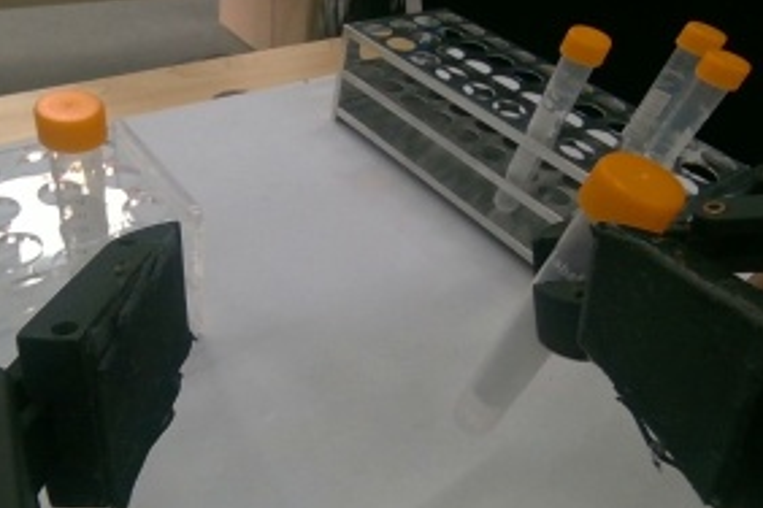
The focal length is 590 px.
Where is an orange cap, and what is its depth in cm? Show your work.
Location: (634, 195)
Edges: (586, 182), (682, 200)
Size in pixels = √((682 − 586)² + (200 − 182)²) = 98 px
Real size ≈ 2.1 cm
Depth = focal length × real size ÷ size in pixels = 590 × 2.1 ÷ 98 = 12.6 cm
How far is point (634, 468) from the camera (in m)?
0.25
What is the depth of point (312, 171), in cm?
38.9
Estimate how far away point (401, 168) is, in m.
0.41
